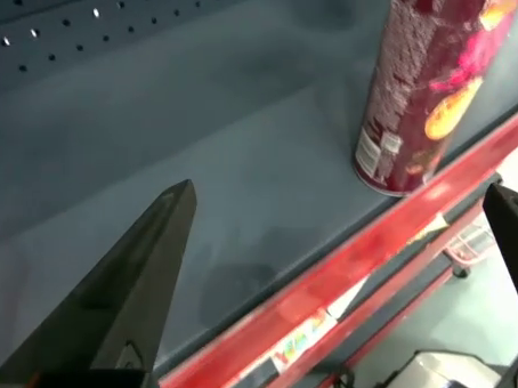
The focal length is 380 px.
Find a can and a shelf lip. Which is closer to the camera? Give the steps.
Can: pixel (445, 34), depth ~ 18.8 cm
Shelf lip: pixel (202, 378), depth ~ 23.1 cm
Compare the depths: 18.8 < 23.1
Closer to the camera: can
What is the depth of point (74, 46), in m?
0.34
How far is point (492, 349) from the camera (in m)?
1.20
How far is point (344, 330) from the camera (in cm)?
66.7
